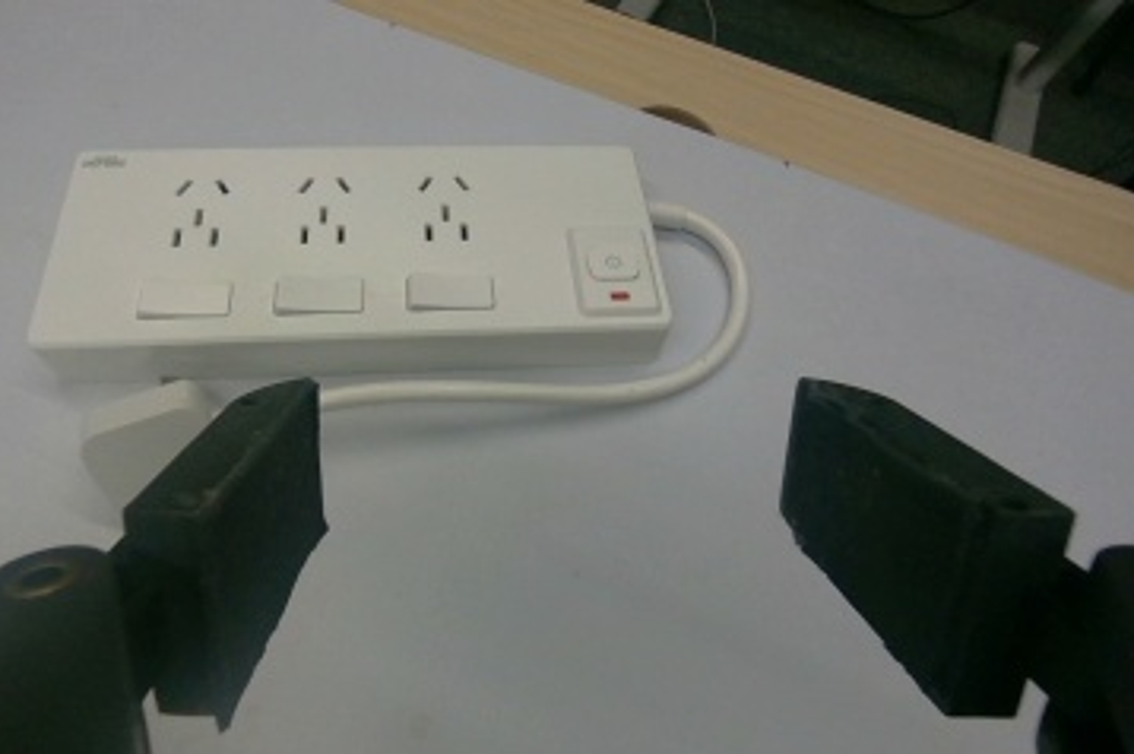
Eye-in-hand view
Depth to the plug at 134,432, please. A rough figure will do.

193 millimetres, roughly.

Depth to the strip at 350,251, please. A rough figure will do.

245 millimetres, roughly.

How long is the strip at 350,251 in reality? A rough figure will do.

Probably 213 millimetres.

